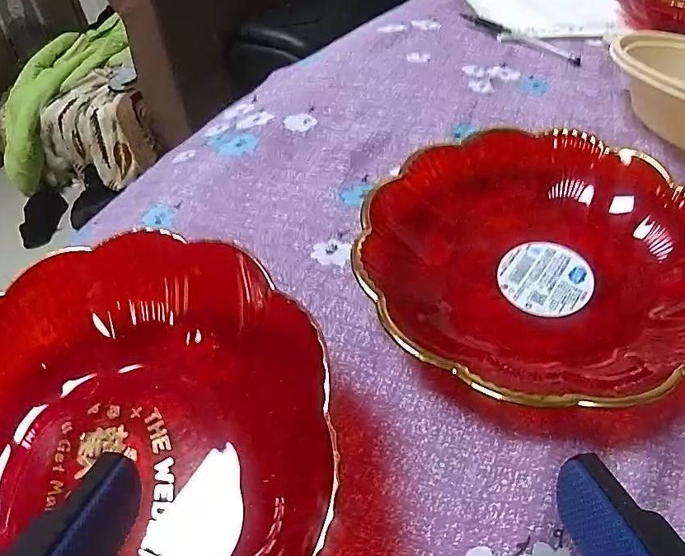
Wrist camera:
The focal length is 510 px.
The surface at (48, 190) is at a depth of 1774 millimetres.
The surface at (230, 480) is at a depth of 165 millimetres.
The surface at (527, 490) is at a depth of 145 millimetres.
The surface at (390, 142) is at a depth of 297 millimetres.
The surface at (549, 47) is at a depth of 367 millimetres.
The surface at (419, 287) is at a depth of 204 millimetres.
